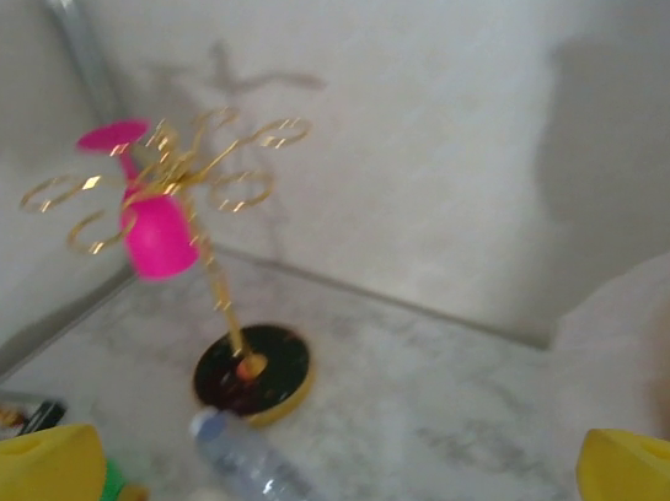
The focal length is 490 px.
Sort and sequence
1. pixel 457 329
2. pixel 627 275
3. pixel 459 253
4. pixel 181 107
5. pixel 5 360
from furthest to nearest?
pixel 5 360 > pixel 181 107 > pixel 457 329 > pixel 459 253 > pixel 627 275

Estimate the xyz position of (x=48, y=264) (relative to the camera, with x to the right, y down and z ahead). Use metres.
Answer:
(-0.461, 0.023, 0.775)

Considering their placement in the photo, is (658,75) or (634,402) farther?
(658,75)

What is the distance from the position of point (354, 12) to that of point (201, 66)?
0.247 m

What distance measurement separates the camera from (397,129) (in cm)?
52.4

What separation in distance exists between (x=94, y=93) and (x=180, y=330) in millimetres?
393

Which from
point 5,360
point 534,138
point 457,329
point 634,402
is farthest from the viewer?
point 5,360

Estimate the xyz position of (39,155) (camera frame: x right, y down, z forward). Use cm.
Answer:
(-44.2, -14.3, 72.5)

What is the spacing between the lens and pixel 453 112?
1.570 feet

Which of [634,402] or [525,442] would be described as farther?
[525,442]

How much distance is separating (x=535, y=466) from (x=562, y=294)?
0.610 feet

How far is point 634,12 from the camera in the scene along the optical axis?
35.6cm

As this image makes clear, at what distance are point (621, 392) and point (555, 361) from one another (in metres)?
0.031

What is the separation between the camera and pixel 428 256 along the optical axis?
2.006 ft

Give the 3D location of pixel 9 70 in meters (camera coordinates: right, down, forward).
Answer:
(-0.446, -0.246, 0.666)

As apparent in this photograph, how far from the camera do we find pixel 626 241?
0.459 metres

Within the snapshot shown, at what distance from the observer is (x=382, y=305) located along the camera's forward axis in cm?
68.8

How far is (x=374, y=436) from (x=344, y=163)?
320mm

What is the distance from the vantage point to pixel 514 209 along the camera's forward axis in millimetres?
506

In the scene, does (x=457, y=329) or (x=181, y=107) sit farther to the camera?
(x=181, y=107)

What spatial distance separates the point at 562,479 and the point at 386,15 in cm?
47.3

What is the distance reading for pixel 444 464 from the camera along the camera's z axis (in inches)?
19.07

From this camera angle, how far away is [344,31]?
1.605ft
